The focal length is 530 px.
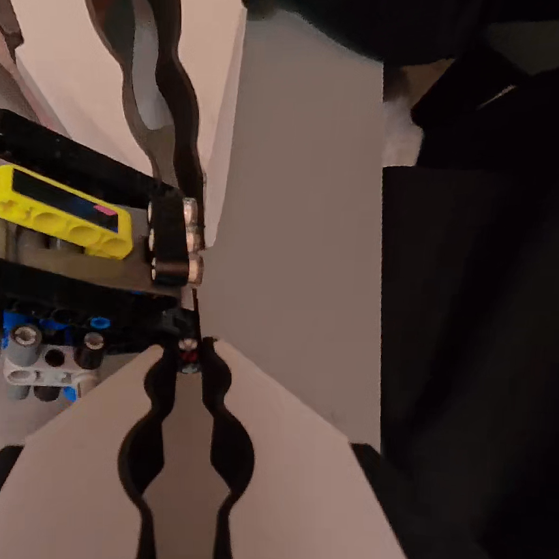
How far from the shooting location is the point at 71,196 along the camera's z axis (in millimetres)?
126

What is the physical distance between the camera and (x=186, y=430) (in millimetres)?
240

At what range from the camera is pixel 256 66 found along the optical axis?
0.312 m

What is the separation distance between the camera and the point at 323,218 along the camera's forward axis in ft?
1.030

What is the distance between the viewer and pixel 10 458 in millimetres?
81

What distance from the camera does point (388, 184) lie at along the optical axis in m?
0.369

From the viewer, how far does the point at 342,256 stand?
31.6 centimetres

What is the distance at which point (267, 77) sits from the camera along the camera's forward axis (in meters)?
0.314

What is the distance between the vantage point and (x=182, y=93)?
0.159m
